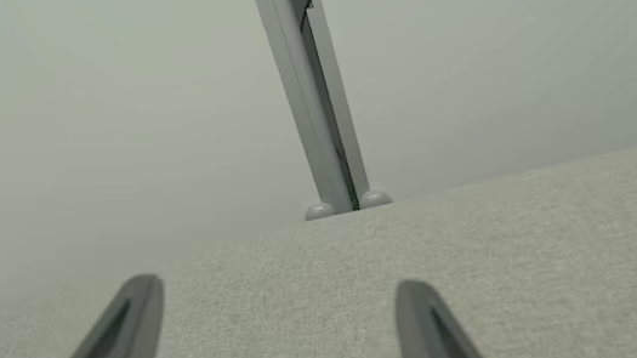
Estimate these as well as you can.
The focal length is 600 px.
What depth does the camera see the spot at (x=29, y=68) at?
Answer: About 723 mm.
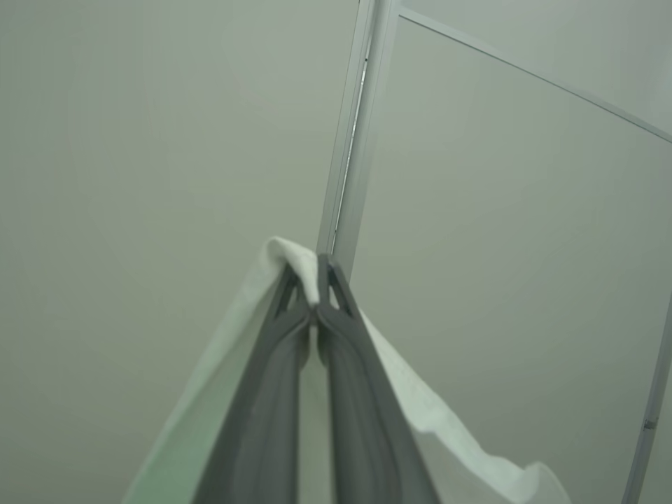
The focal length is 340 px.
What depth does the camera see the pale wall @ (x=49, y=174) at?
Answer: About 416 mm.
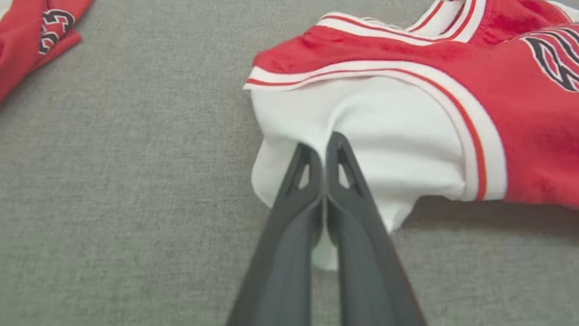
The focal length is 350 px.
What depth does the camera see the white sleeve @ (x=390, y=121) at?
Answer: About 137 mm.
